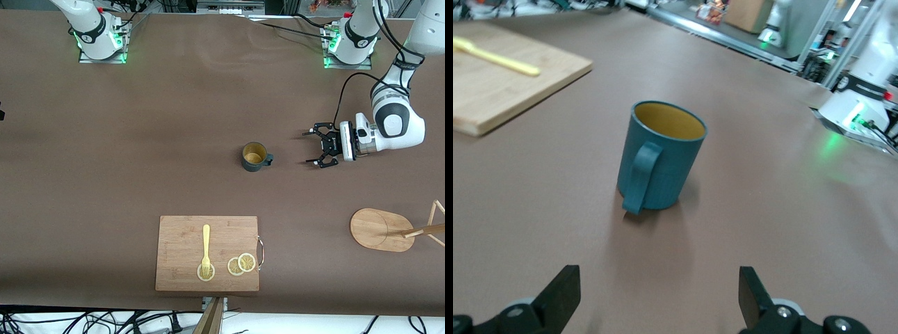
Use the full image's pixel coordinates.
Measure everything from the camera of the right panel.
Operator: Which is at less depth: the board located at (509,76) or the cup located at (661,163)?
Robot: The cup
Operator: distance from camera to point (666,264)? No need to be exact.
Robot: 25 cm
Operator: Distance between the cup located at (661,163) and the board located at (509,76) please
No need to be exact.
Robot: 31 cm
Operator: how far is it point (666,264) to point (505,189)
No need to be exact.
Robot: 17 cm
